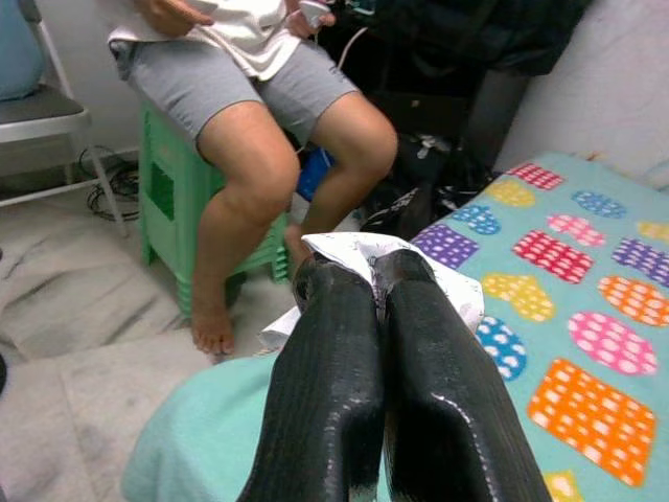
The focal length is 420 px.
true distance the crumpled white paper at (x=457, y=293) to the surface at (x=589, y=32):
139.2 cm
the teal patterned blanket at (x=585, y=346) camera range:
64.0 cm
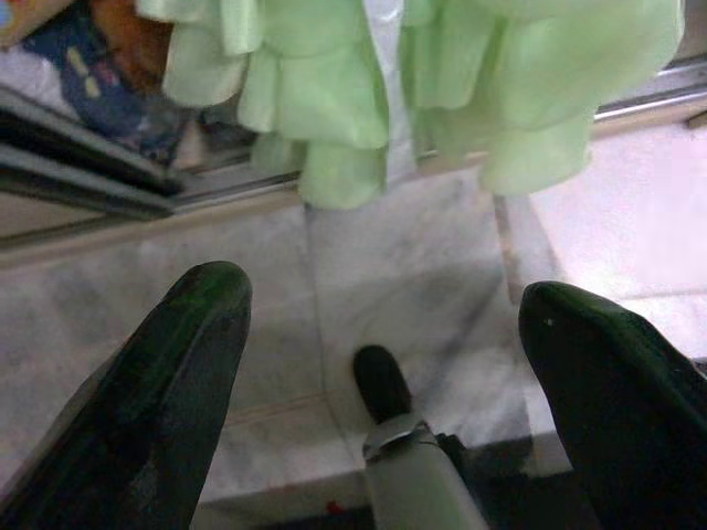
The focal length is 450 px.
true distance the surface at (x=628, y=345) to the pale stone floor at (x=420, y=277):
60.8 cm
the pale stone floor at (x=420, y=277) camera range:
67.5 cm
